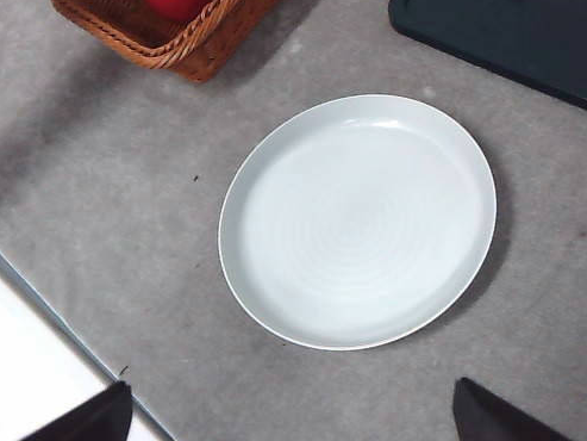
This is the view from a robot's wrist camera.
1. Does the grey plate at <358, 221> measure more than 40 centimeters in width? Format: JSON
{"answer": false}
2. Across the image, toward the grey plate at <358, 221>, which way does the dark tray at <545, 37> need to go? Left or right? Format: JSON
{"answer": "left"}
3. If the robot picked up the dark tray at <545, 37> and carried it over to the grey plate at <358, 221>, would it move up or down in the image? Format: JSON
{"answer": "down"}
